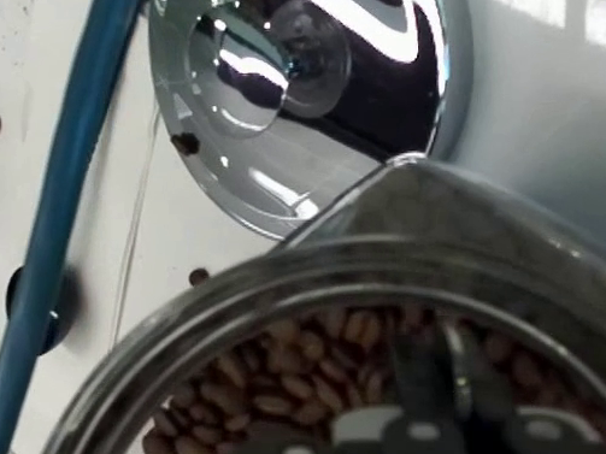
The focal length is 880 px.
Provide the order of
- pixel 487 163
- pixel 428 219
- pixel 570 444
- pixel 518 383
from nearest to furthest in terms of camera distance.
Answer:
pixel 570 444 < pixel 518 383 < pixel 428 219 < pixel 487 163

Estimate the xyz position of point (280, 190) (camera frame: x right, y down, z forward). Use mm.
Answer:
(-8, -13, 319)

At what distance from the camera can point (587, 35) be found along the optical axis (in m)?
0.26

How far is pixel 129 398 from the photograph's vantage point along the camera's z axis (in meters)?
0.19

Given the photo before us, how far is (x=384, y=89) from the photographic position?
0.941ft

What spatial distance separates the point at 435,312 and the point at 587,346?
0.03 m

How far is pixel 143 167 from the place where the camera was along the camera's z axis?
1.242 ft

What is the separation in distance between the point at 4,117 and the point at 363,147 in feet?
0.71

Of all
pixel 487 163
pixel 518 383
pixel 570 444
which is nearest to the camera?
pixel 570 444

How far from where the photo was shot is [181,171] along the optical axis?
1.199ft

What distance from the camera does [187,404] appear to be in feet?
0.72

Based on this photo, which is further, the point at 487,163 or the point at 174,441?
the point at 487,163

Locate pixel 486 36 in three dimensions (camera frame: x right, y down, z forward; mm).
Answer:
(55, -56, 274)

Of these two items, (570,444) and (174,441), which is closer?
(570,444)

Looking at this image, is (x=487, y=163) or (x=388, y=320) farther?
(x=487, y=163)

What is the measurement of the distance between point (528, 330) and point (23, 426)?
0.39 metres

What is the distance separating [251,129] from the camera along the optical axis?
30.9cm

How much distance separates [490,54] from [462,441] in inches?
6.59

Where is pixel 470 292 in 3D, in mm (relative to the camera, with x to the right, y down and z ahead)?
(35, 14, 189)

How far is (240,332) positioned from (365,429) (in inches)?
2.45

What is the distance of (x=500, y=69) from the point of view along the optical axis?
274mm

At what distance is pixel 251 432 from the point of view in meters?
0.22
